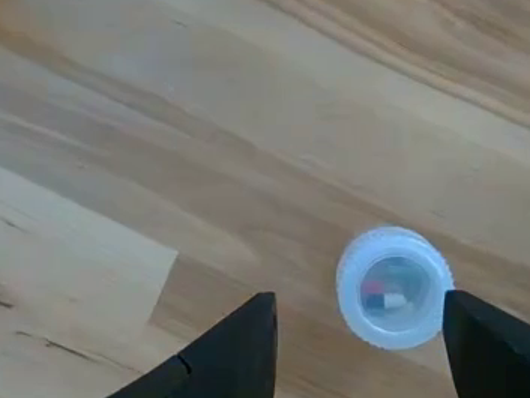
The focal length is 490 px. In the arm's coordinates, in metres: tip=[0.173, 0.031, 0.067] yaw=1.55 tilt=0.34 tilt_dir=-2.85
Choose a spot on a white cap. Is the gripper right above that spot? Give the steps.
White cap: at (392, 287)
Where the gripper would land: (372, 270)
Gap right in the image ≈ 0.008 m
Gap up in the image ≈ -0.006 m
Image right, in the arm's axes = (cos(yaw), sin(yaw)) = (cos(1.55), sin(1.55)) = (0.021, 1.000)
Image up, in the arm's axes = (-sin(yaw), cos(yaw)) = (-1.000, 0.021)
Move = gap right · image right + gap up · image up = 0.008 · (0.021, 1.000) + (-0.006) · (-1.000, 0.021) = (0.006, 0.008) m
Target = tip + move = (0.173, 0.031) + (0.006, 0.008) = (0.179, 0.039) m
Distance to move = √(0.006² + 0.008²) = 0.010 m
Lined up (within 0.02 m)? 0.010 < 0.02, so yes
